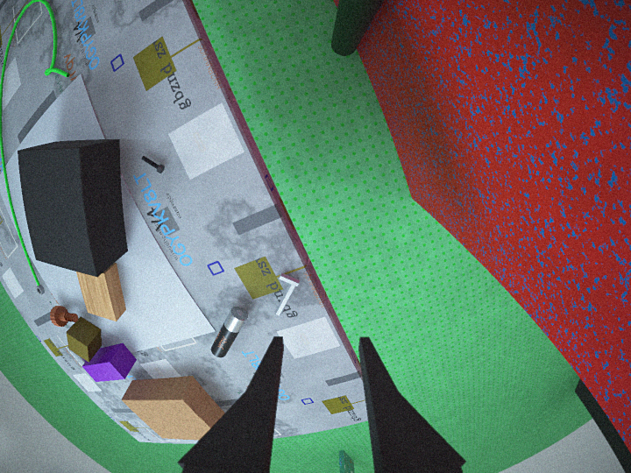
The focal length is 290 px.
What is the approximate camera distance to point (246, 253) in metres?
0.255

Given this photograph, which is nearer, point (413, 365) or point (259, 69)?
point (259, 69)

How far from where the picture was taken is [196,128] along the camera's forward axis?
8.34 inches

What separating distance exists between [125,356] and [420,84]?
27.23 inches

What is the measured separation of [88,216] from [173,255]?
0.092m

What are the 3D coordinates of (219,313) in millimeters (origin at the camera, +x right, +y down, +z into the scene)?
(-98, 79, 281)

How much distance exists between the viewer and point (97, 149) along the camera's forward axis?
7.16 inches

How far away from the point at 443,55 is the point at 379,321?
116.1cm

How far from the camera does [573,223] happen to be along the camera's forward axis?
0.756ft

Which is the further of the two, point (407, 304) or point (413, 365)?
point (413, 365)

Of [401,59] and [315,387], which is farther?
[401,59]

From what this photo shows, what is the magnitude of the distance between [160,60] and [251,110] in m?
0.825

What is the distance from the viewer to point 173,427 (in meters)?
0.316

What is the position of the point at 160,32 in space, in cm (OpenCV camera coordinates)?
(-12.9, -17.0, 17.8)

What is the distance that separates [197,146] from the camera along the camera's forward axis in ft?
0.714

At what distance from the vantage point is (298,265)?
0.849 feet

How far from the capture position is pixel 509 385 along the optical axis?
1.575 m
